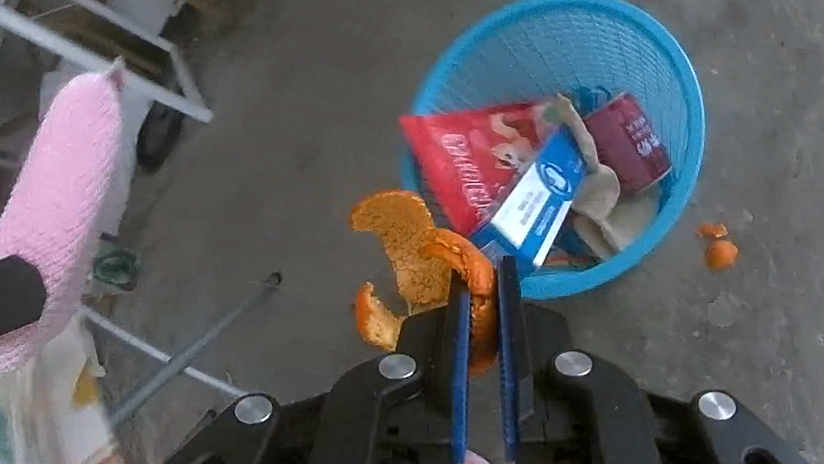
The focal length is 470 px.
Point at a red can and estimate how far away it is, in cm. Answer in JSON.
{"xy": [629, 145], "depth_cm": 41.7}
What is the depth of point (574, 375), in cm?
7.4
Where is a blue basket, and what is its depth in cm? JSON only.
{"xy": [574, 43], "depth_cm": 40.8}
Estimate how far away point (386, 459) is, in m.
0.063
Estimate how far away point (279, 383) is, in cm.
69.5
